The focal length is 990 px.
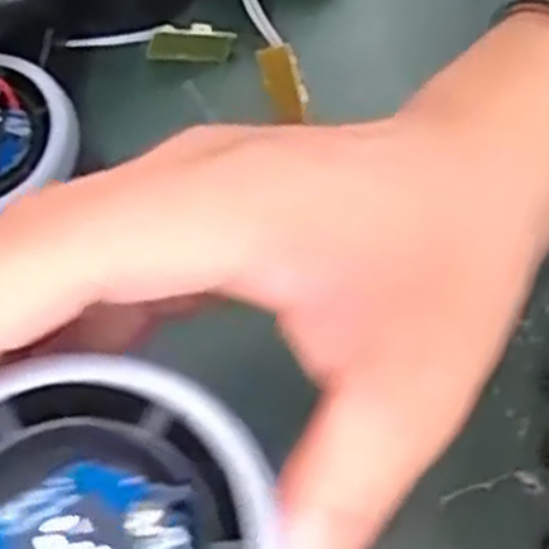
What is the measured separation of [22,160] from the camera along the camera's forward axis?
0.321m

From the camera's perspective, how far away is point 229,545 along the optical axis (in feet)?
0.495

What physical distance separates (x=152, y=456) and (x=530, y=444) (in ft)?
0.669

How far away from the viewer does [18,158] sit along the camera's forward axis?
12.64 inches

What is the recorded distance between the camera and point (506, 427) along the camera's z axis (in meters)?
0.330

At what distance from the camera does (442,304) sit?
6.96 inches

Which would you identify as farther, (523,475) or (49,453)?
(523,475)

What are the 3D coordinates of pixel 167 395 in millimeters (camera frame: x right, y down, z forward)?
(-16, 18, 153)

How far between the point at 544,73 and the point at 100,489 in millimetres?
129

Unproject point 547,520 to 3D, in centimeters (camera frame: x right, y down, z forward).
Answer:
(8.9, 8.0, 32.2)

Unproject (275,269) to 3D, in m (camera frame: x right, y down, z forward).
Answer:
(0.000, -0.001, 0.156)

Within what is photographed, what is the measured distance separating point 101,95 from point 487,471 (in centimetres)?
19.3

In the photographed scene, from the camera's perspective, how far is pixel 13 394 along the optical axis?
0.483 ft

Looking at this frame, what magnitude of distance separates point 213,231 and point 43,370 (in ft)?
0.105

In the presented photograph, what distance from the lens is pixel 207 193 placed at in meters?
0.150

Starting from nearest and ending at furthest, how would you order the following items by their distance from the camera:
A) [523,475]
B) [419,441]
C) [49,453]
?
[49,453]
[419,441]
[523,475]

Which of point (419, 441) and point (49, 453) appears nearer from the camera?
point (49, 453)

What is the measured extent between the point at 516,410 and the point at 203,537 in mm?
201

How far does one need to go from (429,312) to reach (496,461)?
170 millimetres

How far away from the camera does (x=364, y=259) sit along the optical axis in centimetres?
16.6

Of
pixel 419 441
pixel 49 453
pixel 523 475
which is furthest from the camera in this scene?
pixel 523 475

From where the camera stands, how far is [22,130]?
323mm
